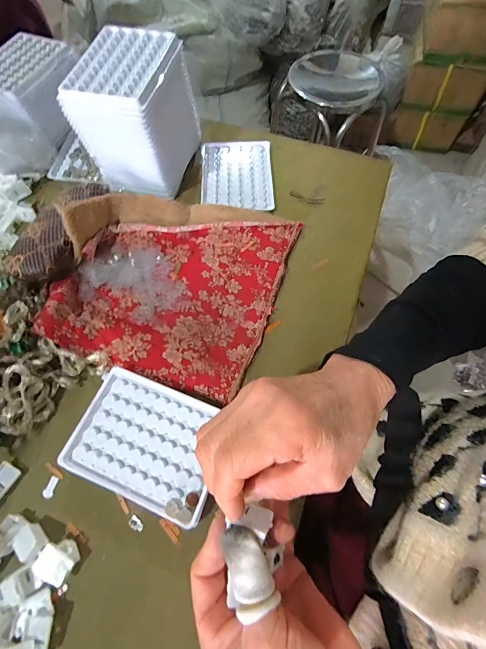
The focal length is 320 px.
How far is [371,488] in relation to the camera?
0.30 m

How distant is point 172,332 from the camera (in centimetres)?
34.6

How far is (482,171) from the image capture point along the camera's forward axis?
1.25 metres

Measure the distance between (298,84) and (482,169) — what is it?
81.7 cm

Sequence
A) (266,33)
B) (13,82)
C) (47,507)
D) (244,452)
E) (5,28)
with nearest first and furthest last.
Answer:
(244,452) → (47,507) → (13,82) → (5,28) → (266,33)

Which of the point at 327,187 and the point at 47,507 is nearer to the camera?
the point at 47,507

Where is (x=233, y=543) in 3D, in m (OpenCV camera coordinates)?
(-0.005, 0.128, 0.190)

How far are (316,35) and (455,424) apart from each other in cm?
155.6

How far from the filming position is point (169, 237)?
1.304 feet

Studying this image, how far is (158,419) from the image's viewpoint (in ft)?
0.97

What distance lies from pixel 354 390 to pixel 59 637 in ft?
0.96

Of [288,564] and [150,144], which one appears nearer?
[288,564]

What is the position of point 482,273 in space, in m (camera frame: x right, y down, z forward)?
(0.194, -0.041, 0.264)

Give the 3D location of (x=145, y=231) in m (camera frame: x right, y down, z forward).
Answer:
(-0.120, -0.114, 0.399)

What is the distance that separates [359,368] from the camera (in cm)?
21.1

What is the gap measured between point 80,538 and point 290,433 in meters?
0.23

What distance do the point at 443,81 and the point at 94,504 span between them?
1.80 metres

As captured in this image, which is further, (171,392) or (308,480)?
(171,392)

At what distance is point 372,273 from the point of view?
124.1 centimetres

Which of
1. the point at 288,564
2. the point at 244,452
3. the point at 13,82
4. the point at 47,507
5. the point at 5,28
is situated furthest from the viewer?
the point at 5,28

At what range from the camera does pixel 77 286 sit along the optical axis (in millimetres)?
365

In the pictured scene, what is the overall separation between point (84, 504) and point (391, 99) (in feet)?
5.82

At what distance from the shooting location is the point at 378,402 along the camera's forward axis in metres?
0.20
